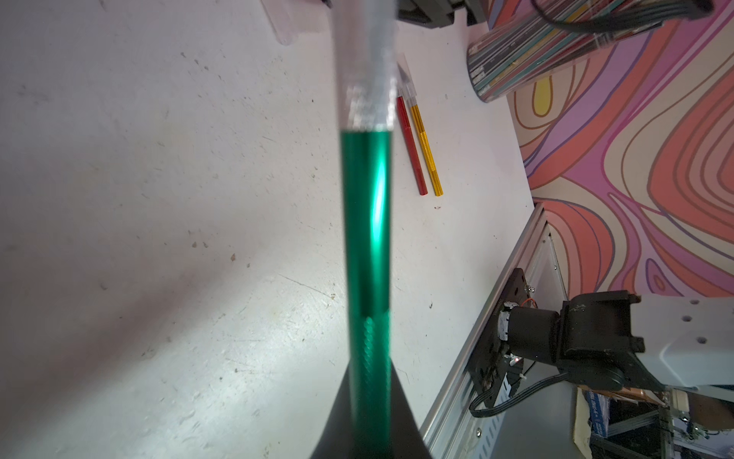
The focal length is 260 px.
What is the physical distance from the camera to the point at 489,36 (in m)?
0.350

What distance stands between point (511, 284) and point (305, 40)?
391 mm

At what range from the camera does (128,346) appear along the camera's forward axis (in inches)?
4.64

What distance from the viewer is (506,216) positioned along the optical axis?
0.414 meters

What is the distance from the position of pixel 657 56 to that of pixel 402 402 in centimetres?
56.4

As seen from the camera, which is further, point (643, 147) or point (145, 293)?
point (643, 147)

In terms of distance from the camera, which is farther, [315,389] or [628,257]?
[628,257]

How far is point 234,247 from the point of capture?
15.0 cm

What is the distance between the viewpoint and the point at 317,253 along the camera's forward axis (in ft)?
0.610

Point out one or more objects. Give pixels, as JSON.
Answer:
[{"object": "green knife", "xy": [367, 238]}]

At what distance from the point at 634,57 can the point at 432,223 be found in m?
0.406

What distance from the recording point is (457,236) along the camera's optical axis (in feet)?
1.023

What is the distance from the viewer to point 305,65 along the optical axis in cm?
19.2

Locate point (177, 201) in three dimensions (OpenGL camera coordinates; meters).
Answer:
(-0.100, 0.012, -0.134)

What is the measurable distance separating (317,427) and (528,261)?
434mm

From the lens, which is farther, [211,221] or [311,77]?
[311,77]

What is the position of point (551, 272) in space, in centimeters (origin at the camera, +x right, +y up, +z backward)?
(38.8, -9.2, -54.1)

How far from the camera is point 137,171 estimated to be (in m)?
0.125
